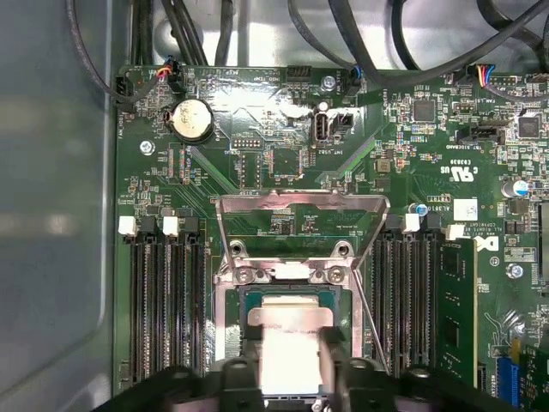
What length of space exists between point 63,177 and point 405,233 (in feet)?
0.509

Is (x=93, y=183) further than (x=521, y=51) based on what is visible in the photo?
No

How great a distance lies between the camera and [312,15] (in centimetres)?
19.5

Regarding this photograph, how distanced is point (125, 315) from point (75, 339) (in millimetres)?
30

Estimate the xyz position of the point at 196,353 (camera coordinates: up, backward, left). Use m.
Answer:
(-0.074, -0.174, 0.041)

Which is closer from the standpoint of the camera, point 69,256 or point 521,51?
point 69,256

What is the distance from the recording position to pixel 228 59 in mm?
195

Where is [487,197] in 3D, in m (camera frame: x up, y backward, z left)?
(0.007, -0.182, -0.116)

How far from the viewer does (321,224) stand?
0.179 m

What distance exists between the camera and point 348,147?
0.181 m

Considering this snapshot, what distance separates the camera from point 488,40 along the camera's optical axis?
0.171m

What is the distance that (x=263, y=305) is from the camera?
0.169 metres

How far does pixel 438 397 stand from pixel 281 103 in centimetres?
14.5

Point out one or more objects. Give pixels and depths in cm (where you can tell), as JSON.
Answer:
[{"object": "round silver coin battery", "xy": [192, 118], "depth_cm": 17.2}, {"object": "silvery metal load plate", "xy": [299, 199]}]

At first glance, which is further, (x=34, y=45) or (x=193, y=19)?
(x=193, y=19)

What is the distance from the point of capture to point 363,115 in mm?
181

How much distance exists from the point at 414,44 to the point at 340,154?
0.084 metres

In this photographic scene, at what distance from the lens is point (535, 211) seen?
183 mm
